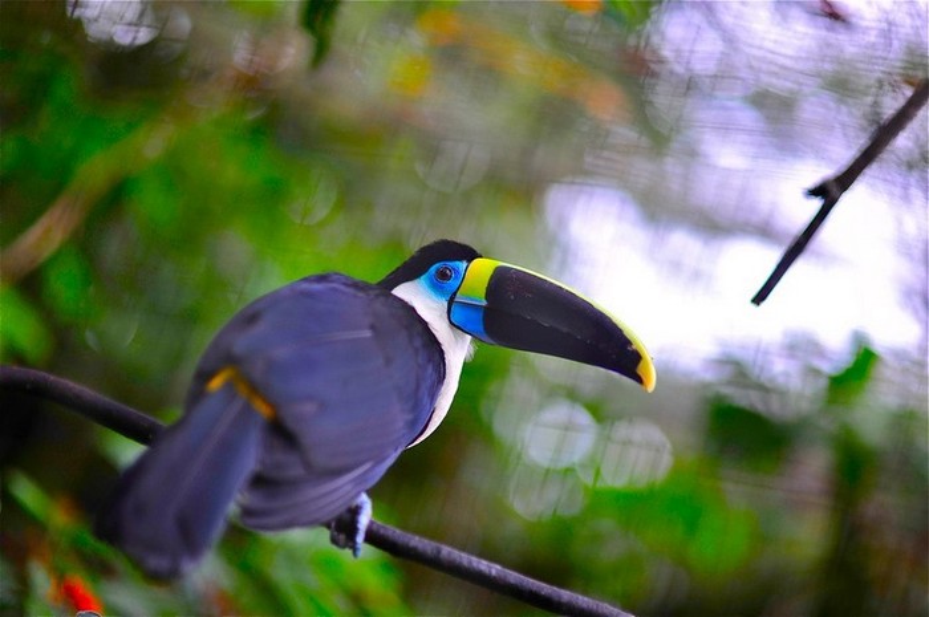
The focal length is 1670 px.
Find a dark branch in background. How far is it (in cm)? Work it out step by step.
Position in the image: (844, 183)
Endpoints: (751, 303), (927, 80)
Size in the image = √((927 − 751)² + (303 − 80)²) = 284 px
Physical size ≈ 19.4 cm
Depth = focal length × physical size / size in the image = 1670 × 19.4 / 284 = 114.1 cm
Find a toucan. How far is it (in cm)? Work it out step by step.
Position in the image: (339, 396)
Endpoints: (96, 523), (558, 284)
Size in the image = √((558 − 96)² + (523 − 284)²) = 520 px
Physical size ≈ 34.3 cm
Depth = focal length × physical size / size in the image = 1670 × 34.3 / 520 = 110.2 cm
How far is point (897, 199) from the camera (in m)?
1.493
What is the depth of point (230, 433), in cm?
102.7
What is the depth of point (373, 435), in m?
1.119
